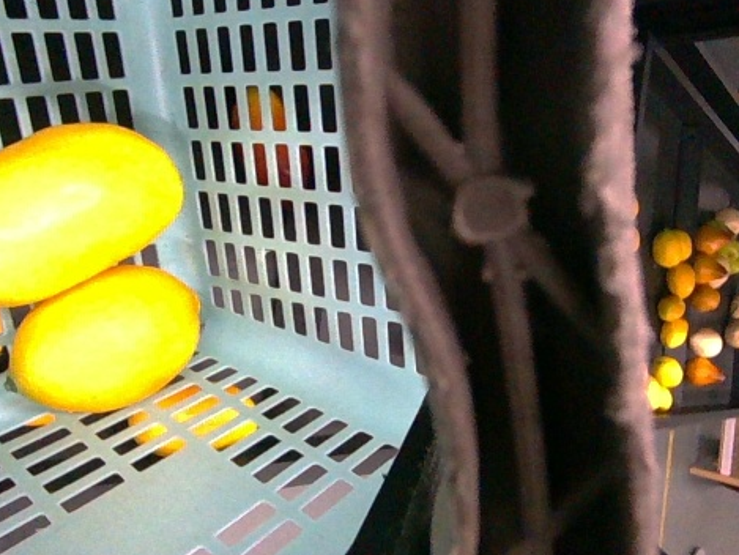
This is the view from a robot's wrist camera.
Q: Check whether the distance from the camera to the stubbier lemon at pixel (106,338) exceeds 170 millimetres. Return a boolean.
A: True
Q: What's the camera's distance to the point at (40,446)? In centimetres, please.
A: 28.5 centimetres
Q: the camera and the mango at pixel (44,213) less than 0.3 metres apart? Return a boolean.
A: True
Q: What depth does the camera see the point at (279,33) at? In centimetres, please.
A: 27.1 centimetres
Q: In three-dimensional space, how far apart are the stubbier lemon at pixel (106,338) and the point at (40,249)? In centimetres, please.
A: 5.1 centimetres
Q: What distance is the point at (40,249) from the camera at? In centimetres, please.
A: 24.9 centimetres
